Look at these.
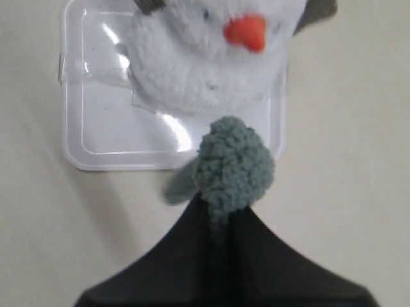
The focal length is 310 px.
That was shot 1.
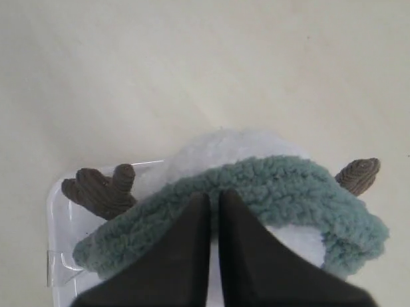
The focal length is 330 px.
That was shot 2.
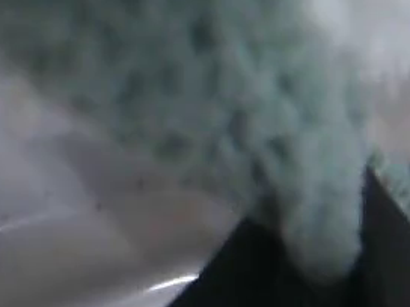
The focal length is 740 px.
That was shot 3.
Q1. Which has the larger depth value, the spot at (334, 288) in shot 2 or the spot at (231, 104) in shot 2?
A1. the spot at (231, 104) in shot 2

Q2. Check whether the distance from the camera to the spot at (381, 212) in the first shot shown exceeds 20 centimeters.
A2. yep

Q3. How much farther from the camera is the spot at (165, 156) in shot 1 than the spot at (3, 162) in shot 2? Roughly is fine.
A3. 6 centimeters

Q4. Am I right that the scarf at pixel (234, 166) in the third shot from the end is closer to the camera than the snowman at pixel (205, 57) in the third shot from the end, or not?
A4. yep

